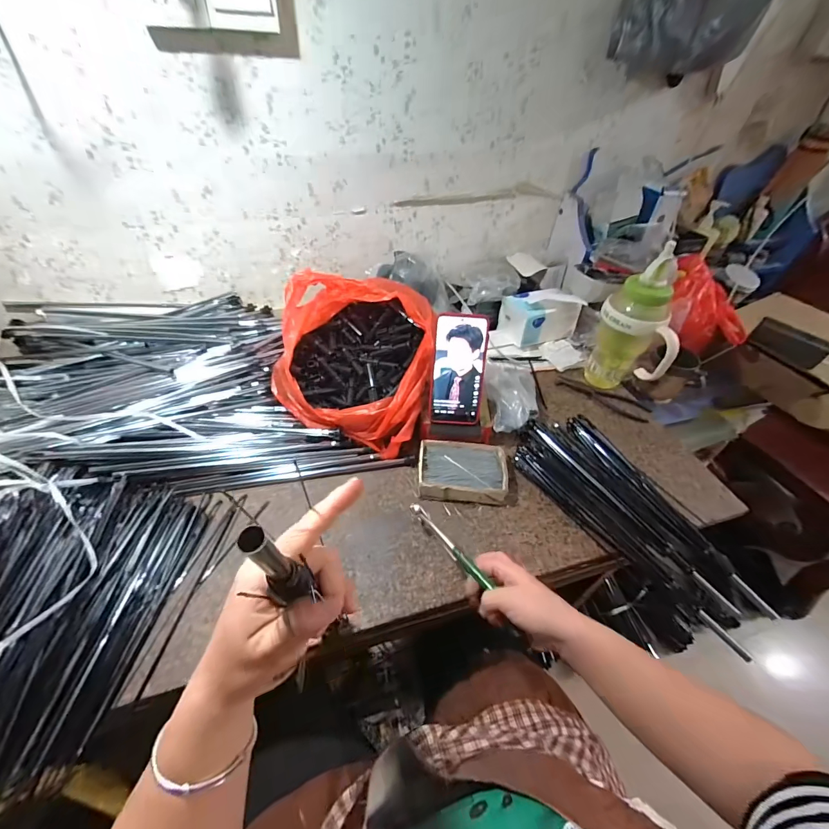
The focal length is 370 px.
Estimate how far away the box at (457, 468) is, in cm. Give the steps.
Opposite edges: (417, 469), (508, 476)
Physical span across the view: about 13.9 cm
Apparent span = sqrt((508 - 417)^2 + (476 - 469)^2) = 91 px
Distance = focal length * physical span / apparent span = 370 * 13.9 / 91 = 56.5 cm
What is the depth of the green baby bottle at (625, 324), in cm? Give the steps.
Opposite edges: (674, 240), (635, 378)
Physical span across the view: about 25.2 cm
Apparent span = sqrt((674 - 635)^2 + (378 - 240)^2) = 143 px
Distance = focal length * physical span / apparent span = 370 * 25.2 / 143 = 65.2 cm
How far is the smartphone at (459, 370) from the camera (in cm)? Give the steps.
Opposite edges: (463, 315), (455, 425)
Physical span across the view: about 16.6 cm
Apparent span = sqrt((463 - 455)^2 + (425 - 315)^2) = 110 px
Distance = focal length * physical span / apparent span = 370 * 16.6 / 110 = 55.8 cm
